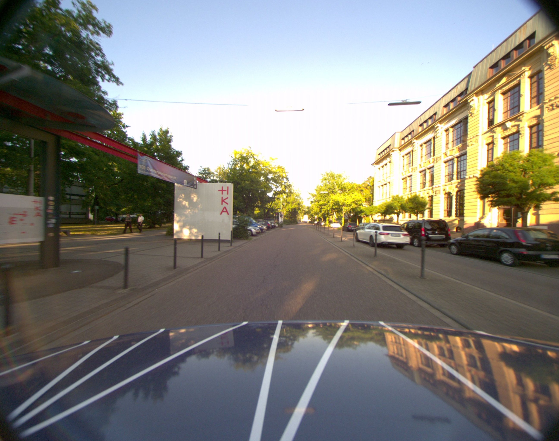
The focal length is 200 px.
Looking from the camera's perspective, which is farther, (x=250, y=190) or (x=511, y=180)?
(x=250, y=190)

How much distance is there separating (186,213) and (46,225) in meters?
7.88

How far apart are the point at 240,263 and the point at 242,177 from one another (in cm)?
2073

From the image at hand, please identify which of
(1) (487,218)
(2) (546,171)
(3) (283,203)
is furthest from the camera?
(3) (283,203)

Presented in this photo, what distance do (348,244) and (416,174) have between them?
30524 mm

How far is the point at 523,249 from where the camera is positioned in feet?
22.4

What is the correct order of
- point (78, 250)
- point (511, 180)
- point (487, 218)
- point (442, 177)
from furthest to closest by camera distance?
point (442, 177)
point (487, 218)
point (511, 180)
point (78, 250)

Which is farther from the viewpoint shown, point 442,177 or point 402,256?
point 442,177

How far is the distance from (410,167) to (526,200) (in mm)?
26302

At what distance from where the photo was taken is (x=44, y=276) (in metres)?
5.36

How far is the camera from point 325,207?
170 ft

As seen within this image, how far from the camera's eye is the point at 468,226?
2317 centimetres

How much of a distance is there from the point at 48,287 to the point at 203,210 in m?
8.89

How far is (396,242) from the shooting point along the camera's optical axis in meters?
9.87

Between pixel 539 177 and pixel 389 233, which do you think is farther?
pixel 539 177

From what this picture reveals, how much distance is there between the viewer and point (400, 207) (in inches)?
1162

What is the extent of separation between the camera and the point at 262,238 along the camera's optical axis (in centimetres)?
1801

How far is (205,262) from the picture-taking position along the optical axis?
7.72 m

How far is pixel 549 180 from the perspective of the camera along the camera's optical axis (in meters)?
11.8

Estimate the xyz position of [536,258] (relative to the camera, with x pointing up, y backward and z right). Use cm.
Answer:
(-120, -664, 864)

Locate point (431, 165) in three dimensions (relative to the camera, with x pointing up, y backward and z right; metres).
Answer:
(8.99, -30.79, 23.67)

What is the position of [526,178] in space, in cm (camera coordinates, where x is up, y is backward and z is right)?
(293, -1306, 1633)

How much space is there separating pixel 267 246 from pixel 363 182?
72.5m
